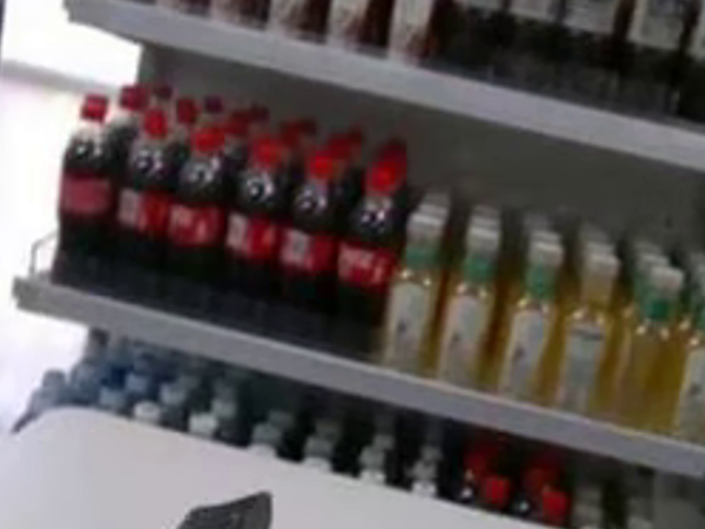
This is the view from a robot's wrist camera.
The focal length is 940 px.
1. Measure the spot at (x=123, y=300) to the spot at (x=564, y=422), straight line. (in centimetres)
55.4 cm
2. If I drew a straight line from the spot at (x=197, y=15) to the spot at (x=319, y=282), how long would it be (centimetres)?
35.3 cm
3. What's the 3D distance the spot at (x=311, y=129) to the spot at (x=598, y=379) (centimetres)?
54.2 cm
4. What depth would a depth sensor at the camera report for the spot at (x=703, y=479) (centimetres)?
110.5 cm
